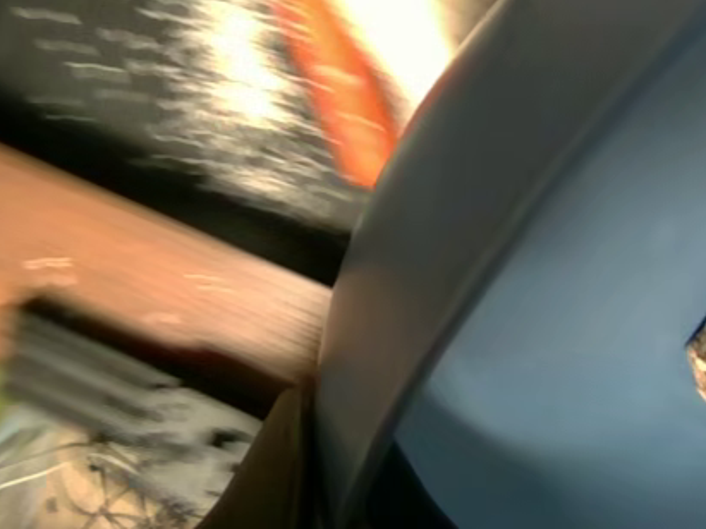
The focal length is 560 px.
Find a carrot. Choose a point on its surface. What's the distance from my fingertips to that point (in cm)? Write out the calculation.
Where the fingertips would meet: at (319, 418), depth ≈ 9.5 cm
Carrot: at (346, 91), depth ≈ 25.1 cm
Ahead = object depth − fingertip depth = 25.1 − 9.5 = 15.6 cm
Right of the fingertips ≈ 1.0 cm
Down from the fingertips ≈ -9.2 cm
Total distance = √(ahead² + right² + down²) = √(15.6² + 1.0² + (-9.2)²) = 18.1 cm
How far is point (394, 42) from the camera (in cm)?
25.7
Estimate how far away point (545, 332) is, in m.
0.131
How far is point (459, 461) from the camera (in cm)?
12.7
